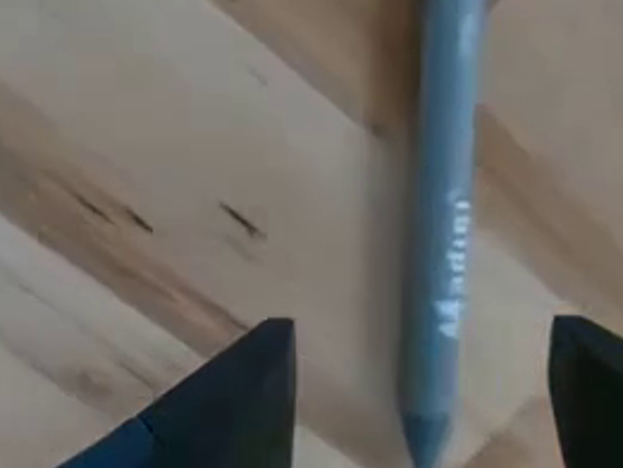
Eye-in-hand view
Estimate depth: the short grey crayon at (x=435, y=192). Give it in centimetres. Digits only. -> 11.2
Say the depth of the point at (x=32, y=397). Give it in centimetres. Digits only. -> 12.6
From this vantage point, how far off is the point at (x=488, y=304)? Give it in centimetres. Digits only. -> 12.2
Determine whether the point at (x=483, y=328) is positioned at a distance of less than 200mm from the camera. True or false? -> True
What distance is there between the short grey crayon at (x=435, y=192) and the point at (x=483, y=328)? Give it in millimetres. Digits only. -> 26
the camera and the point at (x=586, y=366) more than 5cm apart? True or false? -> True
